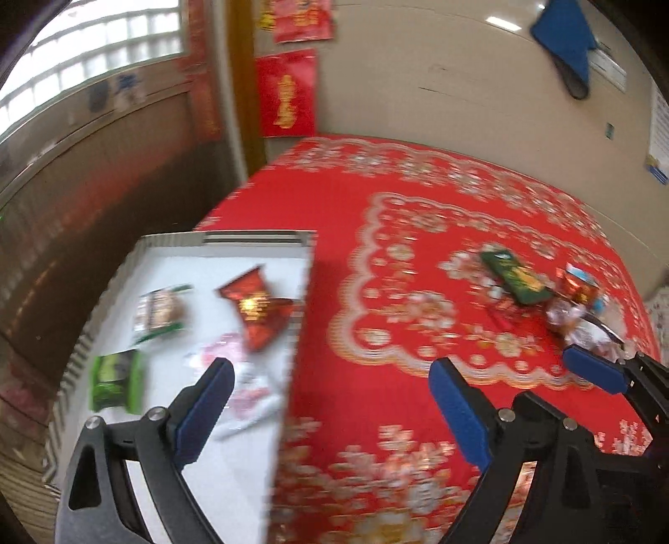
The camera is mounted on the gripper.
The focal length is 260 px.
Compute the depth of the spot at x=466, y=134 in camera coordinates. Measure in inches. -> 19.8 in.
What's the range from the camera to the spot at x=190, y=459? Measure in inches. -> 2.4 in.
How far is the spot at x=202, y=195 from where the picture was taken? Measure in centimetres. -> 57.8 cm.
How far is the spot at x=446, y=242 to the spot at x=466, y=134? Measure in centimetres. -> 44.0 cm.
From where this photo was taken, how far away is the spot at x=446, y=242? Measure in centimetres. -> 29.4 cm.
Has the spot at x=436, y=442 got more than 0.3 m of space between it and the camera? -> Nope.
